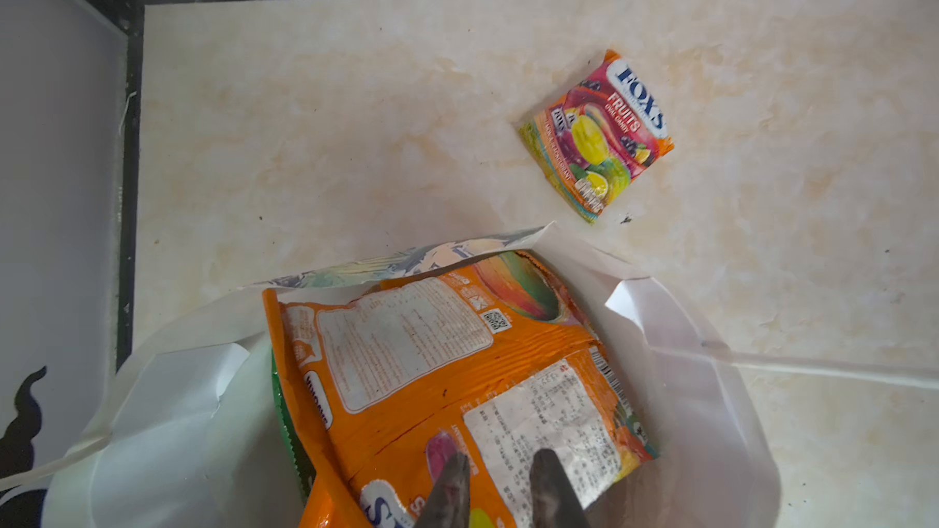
[request] tcp to the orange snack packet @ 463,360 along the approach axis, how far
Give it in mm.
[reply] 55 mm
[request] Looking down from my wrist, is the orange snack packet @ 463,360 off to my left? Reply YES or NO.
[reply] YES
